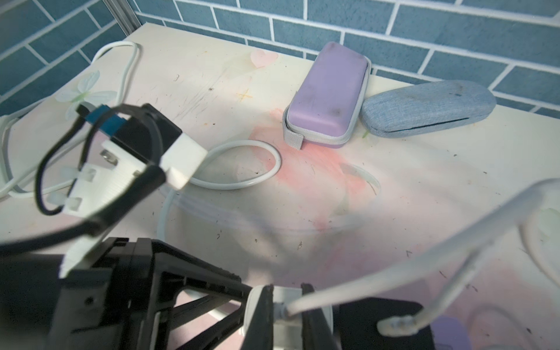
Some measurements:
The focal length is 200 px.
### Which has the lower depth value, the spot at pixel [141, 307] or the spot at pixel [193, 235]?
spot at pixel [141, 307]

### Which has the lower depth value, the spot at pixel [412, 75] or the spot at pixel [503, 199]?
spot at pixel [503, 199]

### Which has the lower depth value, the spot at pixel [232, 246] or the spot at pixel [283, 86]?
spot at pixel [232, 246]

### Find the distance between the spot at pixel [409, 173] and the camera. Measure in inches.
9.1

### How distant is the spot at pixel [141, 307] from the spot at pixel [193, 235] in inches?
5.0

### Estimate, in the real 3D scene, the distance from the spot at pixel [409, 173] to the spot at pixel [412, 75]. Measure in inches.
6.7

